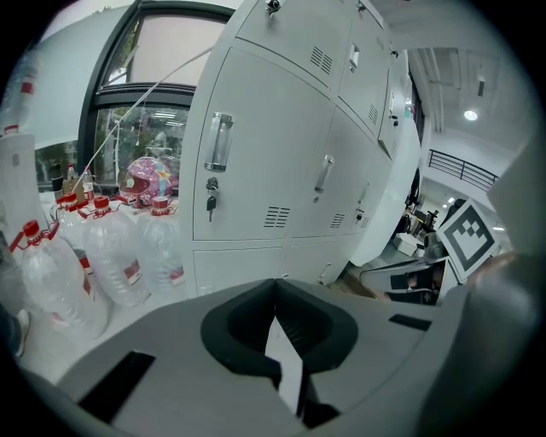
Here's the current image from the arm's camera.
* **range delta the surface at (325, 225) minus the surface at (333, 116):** 19.1 cm
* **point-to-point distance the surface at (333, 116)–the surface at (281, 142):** 19.3 cm
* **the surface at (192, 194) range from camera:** 23.7 cm
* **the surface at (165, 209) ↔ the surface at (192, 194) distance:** 33.2 cm
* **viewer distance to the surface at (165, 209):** 43.1 cm
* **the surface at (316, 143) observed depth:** 30.7 cm
